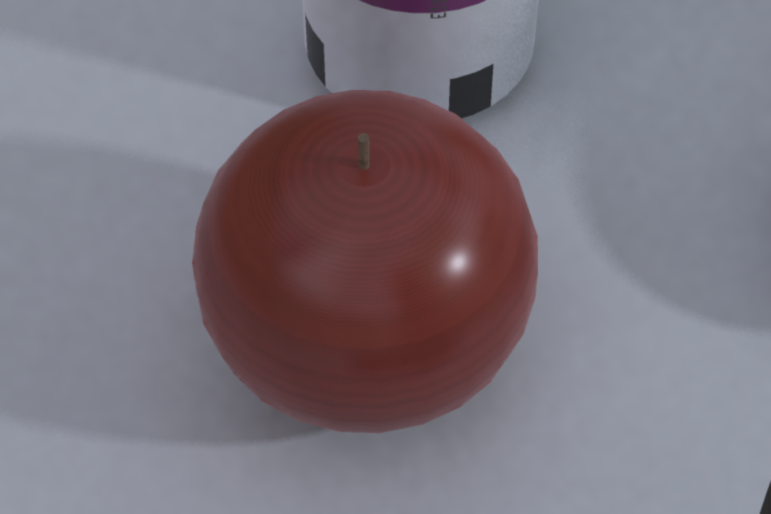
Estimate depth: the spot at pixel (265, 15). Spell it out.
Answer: Fifty-seven centimetres
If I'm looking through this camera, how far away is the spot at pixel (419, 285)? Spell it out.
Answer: Forty-four centimetres
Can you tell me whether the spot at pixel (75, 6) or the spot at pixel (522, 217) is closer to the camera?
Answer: The spot at pixel (522, 217)
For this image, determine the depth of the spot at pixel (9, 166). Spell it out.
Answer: Fifty-four centimetres
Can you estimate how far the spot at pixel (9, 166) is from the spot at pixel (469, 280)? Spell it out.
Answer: Sixteen centimetres
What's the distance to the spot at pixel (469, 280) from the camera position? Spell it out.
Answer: Forty-four centimetres
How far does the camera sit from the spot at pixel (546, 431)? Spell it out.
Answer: Forty-nine centimetres
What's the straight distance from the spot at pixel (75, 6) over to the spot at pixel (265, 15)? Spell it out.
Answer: Six centimetres
